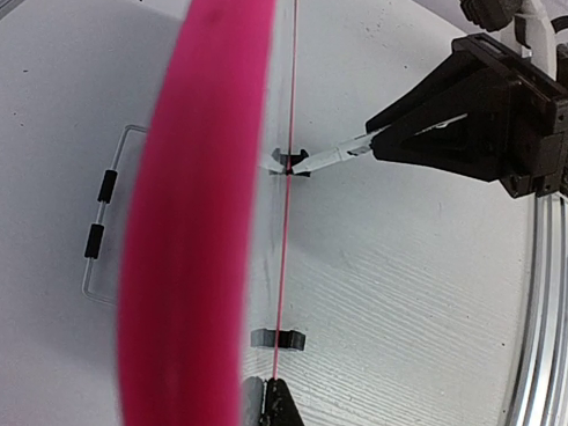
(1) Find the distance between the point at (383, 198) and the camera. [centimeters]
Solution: 37.9 centimetres
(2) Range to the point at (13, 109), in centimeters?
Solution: 31.0 centimetres
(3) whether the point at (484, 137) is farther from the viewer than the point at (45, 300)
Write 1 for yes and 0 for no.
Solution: 0
